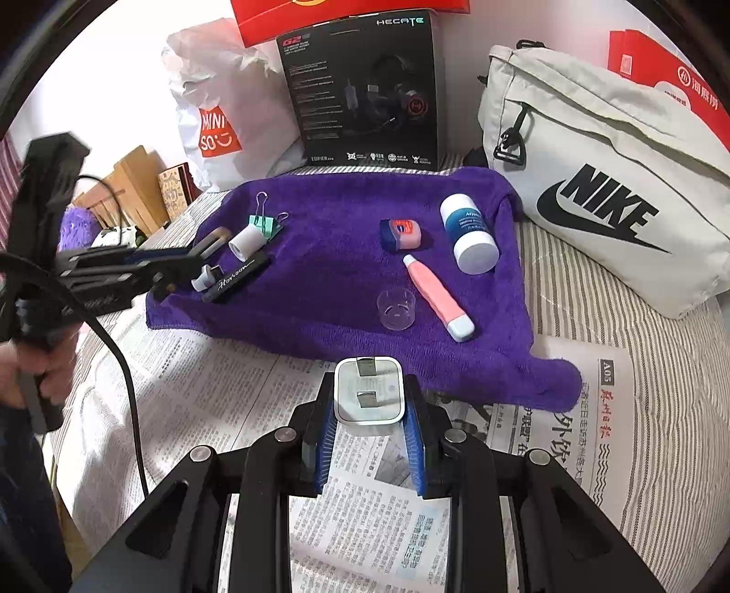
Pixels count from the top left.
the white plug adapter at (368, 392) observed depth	10.0 cm
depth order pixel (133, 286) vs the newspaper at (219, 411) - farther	the newspaper at (219, 411)
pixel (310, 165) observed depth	41.5 cm
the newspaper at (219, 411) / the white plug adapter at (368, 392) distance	14.9 cm
